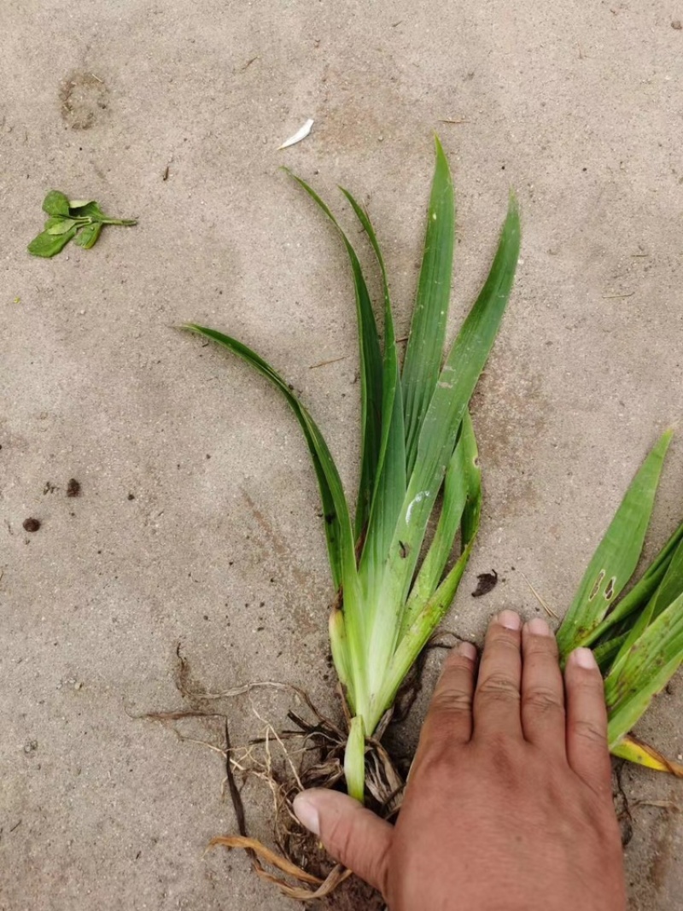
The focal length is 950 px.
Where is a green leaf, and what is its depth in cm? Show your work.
Position in the image: (441, 436)
Edge pixels: (372, 692), (515, 200)
Size in pixels = √((515 - 372)² + (692 - 200)²) = 512 px
Physical size ≈ 25.0 cm
Distance from the camera = focal length × physical size / size in pixels = 950 × 25.0 / 512 = 46.4 cm
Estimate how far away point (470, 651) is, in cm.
47.2
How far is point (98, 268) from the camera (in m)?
0.519
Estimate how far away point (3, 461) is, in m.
0.509
